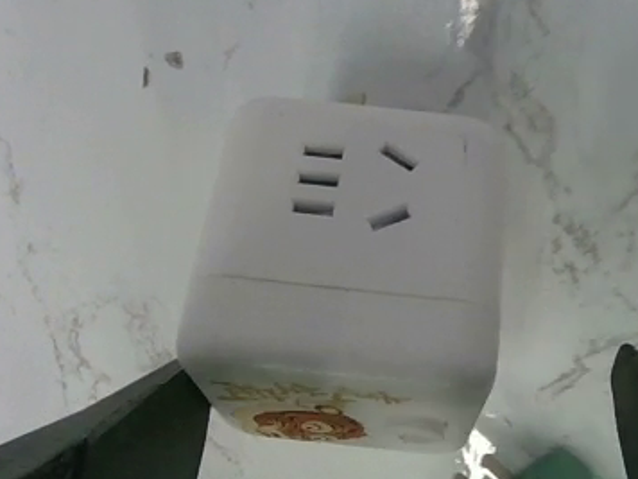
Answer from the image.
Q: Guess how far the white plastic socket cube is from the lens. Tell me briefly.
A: The white plastic socket cube has a depth from the camera of 11.9cm.
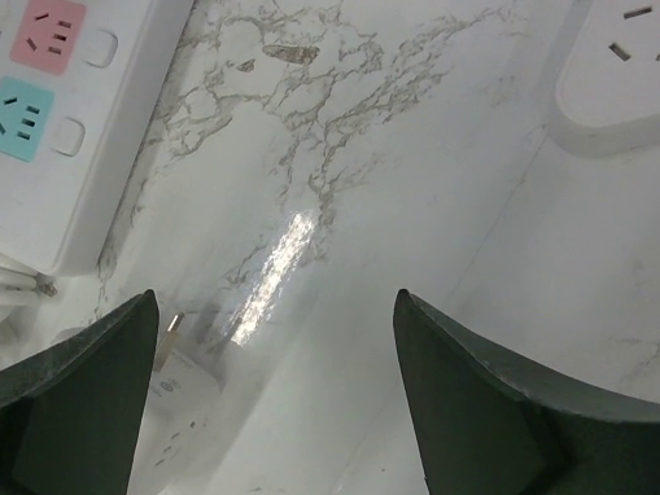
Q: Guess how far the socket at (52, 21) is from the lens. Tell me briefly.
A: The socket at (52, 21) has a depth from the camera of 23.2cm.
